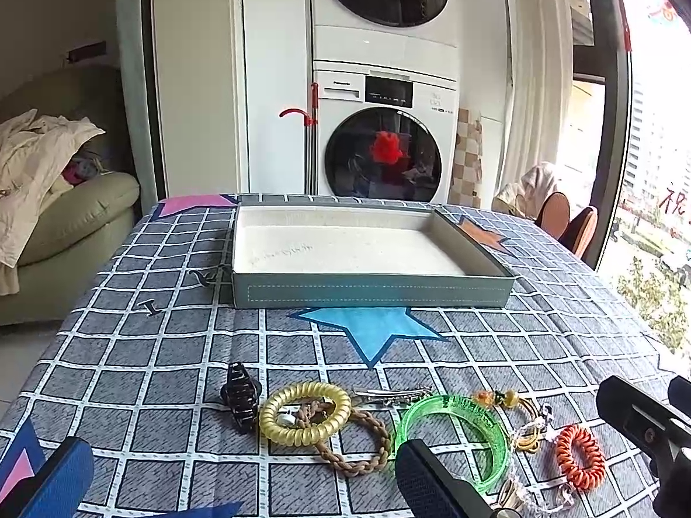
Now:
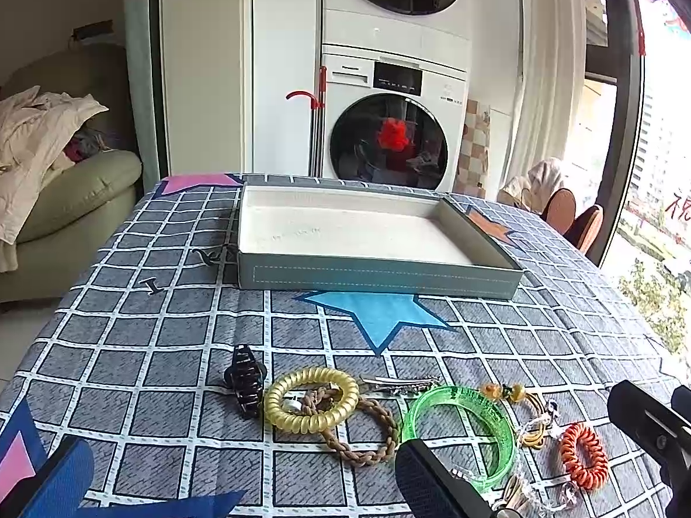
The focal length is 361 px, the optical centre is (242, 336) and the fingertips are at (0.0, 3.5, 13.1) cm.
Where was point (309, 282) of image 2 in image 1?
[302, 300]
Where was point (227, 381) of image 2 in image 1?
[223, 397]
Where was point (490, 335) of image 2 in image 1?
[483, 343]
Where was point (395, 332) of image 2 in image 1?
[388, 345]
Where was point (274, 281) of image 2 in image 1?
[268, 299]
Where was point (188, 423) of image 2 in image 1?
[187, 439]
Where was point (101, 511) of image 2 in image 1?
out of view
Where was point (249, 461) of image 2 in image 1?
[245, 474]
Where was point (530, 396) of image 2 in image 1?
[523, 401]
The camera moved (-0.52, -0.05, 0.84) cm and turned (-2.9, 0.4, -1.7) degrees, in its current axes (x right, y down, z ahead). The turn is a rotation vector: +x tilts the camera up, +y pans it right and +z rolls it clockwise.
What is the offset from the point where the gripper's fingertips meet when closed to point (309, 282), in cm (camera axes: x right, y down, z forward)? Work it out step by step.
Match in image 1: (302, 300)
Lens distortion: small
Corrected for the turn = (302, 300) rotated by (2.9, -0.4, 1.7) degrees = (301, 283)
Parallax in x = 301 - 309 = -8 px, too small to triangulate
Estimated depth ~ 30.1 cm
Right of the camera = (x - centre x) * depth / focal length = (309 - 242) * 30.1 / 361 = 5.6 cm
Down from the camera = (y - centre y) * depth / focal length = (282 - 336) * 30.1 / 361 = -4.5 cm
Offset = (right, down, depth) - fingertips = (5.6, -4.5, 30.1) - (0.0, 3.5, 13.1) = (5.6, -8.0, 17.0) cm
Between the fingers? no
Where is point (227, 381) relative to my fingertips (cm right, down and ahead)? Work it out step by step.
Match in image 1: (223, 397)
Lens distortion: small
Corrected for the turn = (223, 397) rotated by (2.9, -0.4, 1.7) degrees = (219, 378)
Parallax in x = 219 - 227 = -8 px, too small to triangulate
Estimated depth ~ 22.6 cm
Right of the camera = (x - centre x) * depth / focal length = (227 - 242) * 22.6 / 361 = -0.9 cm
Down from the camera = (y - centre y) * depth / focal length = (381 - 336) * 22.6 / 361 = 2.8 cm
Offset = (right, down, depth) - fingertips = (-0.9, 2.8, 22.6) - (0.0, 3.5, 13.1) = (-0.9, -0.7, 9.5) cm
Between the fingers? no
